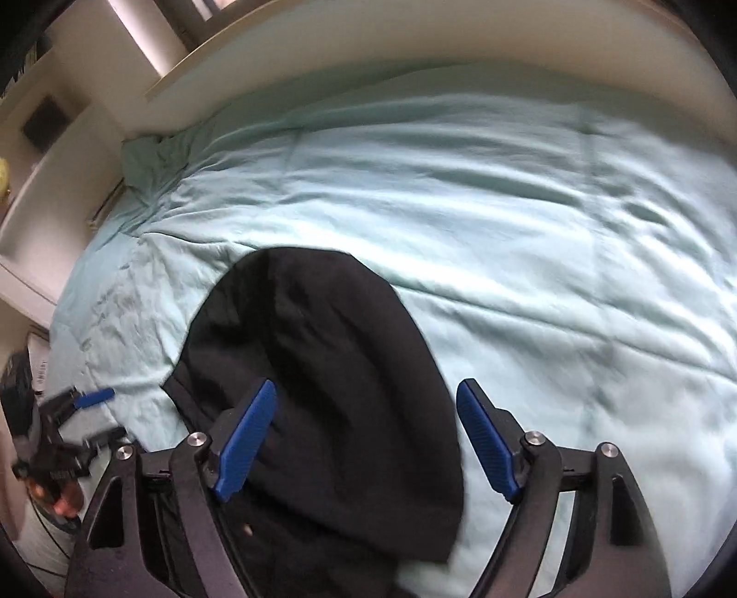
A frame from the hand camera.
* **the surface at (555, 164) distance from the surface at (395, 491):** 306 mm
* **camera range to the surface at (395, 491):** 161 mm
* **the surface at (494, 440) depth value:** 73 mm
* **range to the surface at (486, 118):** 231 mm
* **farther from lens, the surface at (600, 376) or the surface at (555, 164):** the surface at (555, 164)
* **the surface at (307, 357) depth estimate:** 194 mm
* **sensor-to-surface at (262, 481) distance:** 175 mm
